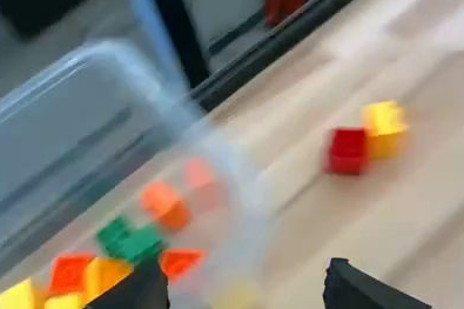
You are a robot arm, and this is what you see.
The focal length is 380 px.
Prompt: Which side border of the image, left or right, has less space between it and the small yellow block @ (19,300)?
Response: left

Prompt: Suppose each object is pasted where the other one was. Is the small yellow block @ (19,300) now to the right or left of the small red cube @ (348,150)?
Response: right

Prompt: Were the small red cube @ (348,150) exchanged with an item placed at the very middle of the picture, in which direction, left or right, would the small red cube @ (348,150) be carried?
Response: left

